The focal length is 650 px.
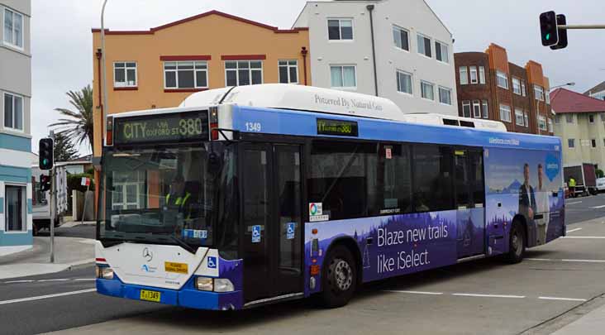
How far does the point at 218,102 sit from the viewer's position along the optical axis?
32.4ft

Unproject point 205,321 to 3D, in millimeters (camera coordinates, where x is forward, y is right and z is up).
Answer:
(9227, -1372, -2171)

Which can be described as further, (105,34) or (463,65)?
(463,65)

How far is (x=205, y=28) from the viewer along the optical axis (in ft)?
131

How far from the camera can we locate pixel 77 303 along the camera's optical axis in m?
11.0

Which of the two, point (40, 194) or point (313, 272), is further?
point (40, 194)

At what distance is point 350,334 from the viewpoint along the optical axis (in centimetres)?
811

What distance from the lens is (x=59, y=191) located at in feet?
150

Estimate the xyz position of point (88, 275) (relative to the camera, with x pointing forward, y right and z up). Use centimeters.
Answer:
(1714, -561, -282)

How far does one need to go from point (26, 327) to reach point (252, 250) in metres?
3.32

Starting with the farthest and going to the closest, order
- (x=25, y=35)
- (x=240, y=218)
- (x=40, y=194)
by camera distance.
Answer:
(x=40, y=194), (x=25, y=35), (x=240, y=218)

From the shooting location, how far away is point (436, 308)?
388 inches

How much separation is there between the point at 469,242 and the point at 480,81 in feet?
163

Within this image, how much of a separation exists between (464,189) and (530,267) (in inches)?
108

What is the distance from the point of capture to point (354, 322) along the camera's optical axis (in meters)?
8.89

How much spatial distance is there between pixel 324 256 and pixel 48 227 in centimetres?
3157

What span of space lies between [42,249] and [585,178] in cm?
5230

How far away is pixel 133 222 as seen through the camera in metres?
8.93

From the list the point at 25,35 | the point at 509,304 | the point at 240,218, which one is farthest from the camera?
the point at 25,35

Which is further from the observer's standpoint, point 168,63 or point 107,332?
point 168,63

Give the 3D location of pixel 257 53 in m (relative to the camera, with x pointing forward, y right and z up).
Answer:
(40.44, -2.79, 7.06)

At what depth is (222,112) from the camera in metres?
8.45

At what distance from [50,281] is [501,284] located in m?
10.3
